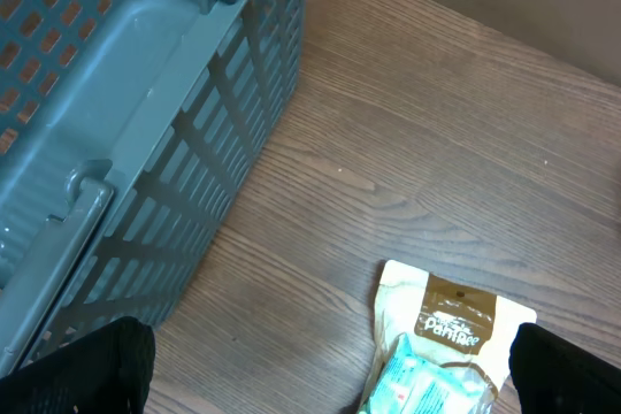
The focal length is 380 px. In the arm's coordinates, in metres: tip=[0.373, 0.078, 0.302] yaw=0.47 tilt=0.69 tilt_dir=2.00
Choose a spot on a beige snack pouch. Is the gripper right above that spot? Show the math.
Beige snack pouch: pixel (450, 323)
Where the gripper would land: (316, 306)
Gap right in the picture ≈ 0.128 m
Gap up in the picture ≈ -0.013 m
Picture right, in the arm's axes = (cos(yaw), sin(yaw)) = (cos(0.47), sin(0.47)) = (0.892, 0.453)
Picture up, in the arm's axes = (-sin(yaw), cos(yaw)) = (-0.453, 0.892)
Move = gap right · picture right + gap up · picture up = 0.128 · (0.892, 0.453) + (-0.013) · (-0.453, 0.892) = (0.120, 0.046) m
Goal = tip + move = (0.373, 0.078) + (0.120, 0.046) = (0.493, 0.124) m
Length of the move = √(0.120² + 0.046²) = 0.129 m
Lined up (within 0.02 m)? 0.129 ≥ 0.02, so no
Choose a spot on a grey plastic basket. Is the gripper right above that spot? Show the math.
Grey plastic basket: pixel (125, 92)
Where the gripper would land: (316, 306)
Gap right in the picture ≈ -0.224 m
Gap up in the picture ≈ 0.235 m
Picture right, in the arm's axes = (cos(yaw), sin(yaw)) = (cos(0.47), sin(0.47)) = (0.892, 0.453)
Picture up, in the arm's axes = (-sin(yaw), cos(yaw)) = (-0.453, 0.892)
Move = gap right · picture right + gap up · picture up = -0.224 · (0.892, 0.453) + 0.235 · (-0.453, 0.892) = (-0.306, 0.108) m
Goal = tip + move = (0.373, 0.078) + (-0.306, 0.108) = (0.067, 0.186) m
Length of the move = √((-0.306)² + 0.108²) = 0.324 m
Lined up (within 0.02 m)? 0.324 ≥ 0.02, so no
